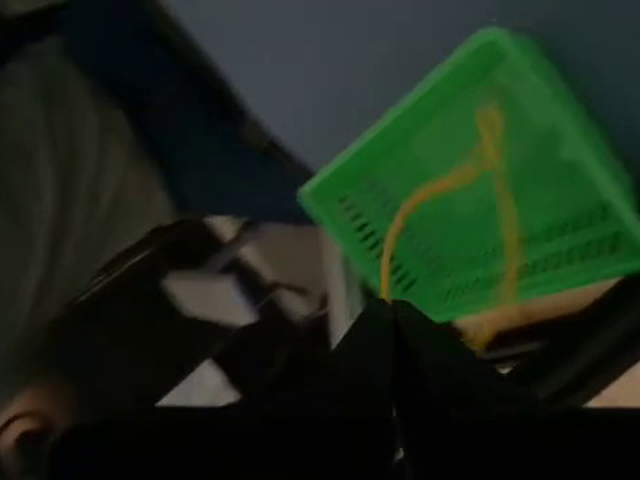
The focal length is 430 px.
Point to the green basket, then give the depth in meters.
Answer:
(587, 212), 0.210 meters

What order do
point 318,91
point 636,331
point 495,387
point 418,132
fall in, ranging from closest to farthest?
point 495,387 → point 636,331 → point 418,132 → point 318,91

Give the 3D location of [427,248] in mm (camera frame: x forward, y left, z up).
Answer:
(292, -74, -6)

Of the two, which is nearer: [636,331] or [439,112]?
[636,331]

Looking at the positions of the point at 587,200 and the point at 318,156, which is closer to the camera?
the point at 587,200

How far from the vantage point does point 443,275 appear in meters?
0.284

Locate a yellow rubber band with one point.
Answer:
[491, 155]

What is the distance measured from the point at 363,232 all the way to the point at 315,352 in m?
0.250

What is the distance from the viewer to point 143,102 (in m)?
0.664

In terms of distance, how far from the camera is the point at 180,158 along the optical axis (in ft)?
2.290

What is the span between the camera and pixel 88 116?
0.684 metres

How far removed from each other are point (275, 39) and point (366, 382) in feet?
0.853

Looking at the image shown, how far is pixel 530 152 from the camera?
0.221 m

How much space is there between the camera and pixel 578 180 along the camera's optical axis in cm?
21.2

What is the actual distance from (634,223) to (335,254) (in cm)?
19.4

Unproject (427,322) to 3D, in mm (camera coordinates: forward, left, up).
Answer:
(88, -22, -17)

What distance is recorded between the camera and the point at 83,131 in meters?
0.677

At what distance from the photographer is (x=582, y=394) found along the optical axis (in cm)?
16.0

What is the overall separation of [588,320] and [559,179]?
85 mm
